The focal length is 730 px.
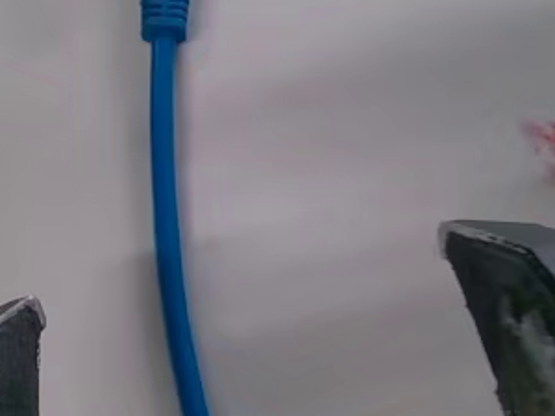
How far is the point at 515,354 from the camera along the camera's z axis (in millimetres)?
85

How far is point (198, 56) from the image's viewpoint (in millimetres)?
162

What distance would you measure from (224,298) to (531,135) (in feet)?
0.229

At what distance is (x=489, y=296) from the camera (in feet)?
0.304

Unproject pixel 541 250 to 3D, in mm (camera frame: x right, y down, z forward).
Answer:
(28, 5, 82)

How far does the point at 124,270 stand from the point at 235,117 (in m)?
0.040

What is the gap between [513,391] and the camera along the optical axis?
8.6 centimetres

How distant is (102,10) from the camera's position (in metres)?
0.168

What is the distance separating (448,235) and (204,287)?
0.055 m

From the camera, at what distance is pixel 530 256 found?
82mm

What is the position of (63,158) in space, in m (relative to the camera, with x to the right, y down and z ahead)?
(-0.047, -0.011, 0.158)

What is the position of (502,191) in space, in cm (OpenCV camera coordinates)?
(4.3, -0.3, 15.1)

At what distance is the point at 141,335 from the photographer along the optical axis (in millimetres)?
146

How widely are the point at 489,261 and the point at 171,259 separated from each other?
7.2cm

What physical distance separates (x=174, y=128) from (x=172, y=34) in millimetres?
21

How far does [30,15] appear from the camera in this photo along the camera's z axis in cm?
16.8

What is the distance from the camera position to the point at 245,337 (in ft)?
0.463
